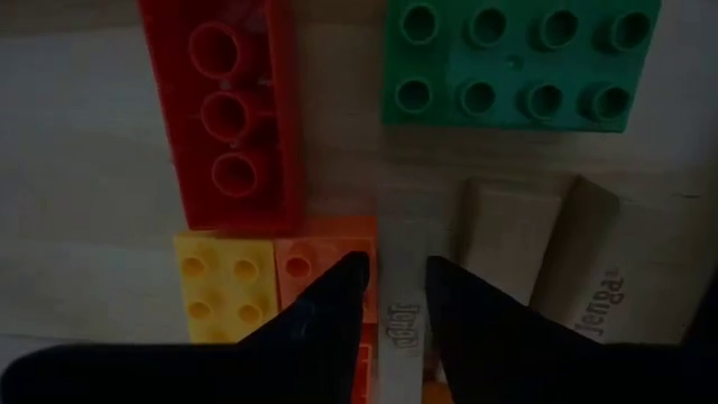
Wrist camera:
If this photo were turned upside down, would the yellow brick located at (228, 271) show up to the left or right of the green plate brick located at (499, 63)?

right

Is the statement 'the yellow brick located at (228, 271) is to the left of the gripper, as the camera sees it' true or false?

true

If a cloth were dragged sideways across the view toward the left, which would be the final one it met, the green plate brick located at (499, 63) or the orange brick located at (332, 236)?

the orange brick

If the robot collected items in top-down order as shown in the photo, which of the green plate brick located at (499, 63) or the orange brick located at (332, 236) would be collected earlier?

the green plate brick

